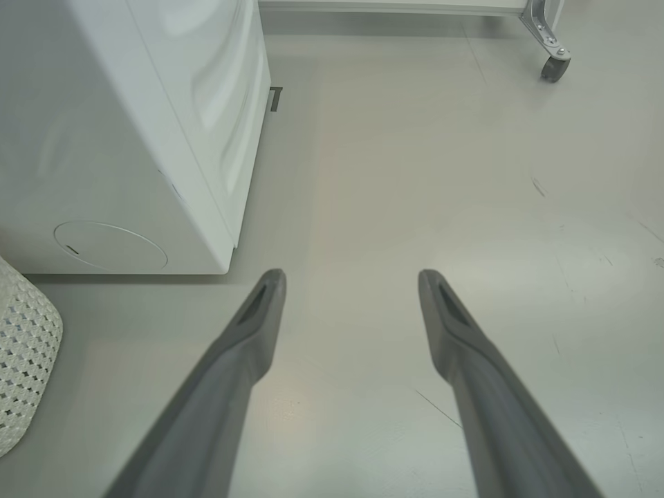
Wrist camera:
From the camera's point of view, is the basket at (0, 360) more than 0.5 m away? no
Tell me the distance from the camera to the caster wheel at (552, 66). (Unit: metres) About 0.681 m.
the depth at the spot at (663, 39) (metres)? It's about 0.828 m away.
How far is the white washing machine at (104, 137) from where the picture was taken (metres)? 0.239 m or so.
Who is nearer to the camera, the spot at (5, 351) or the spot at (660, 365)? The spot at (5, 351), by the look of it.
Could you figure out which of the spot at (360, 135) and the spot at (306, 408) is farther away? The spot at (360, 135) is deeper.
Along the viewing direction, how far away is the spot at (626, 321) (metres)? That's 0.411 m.
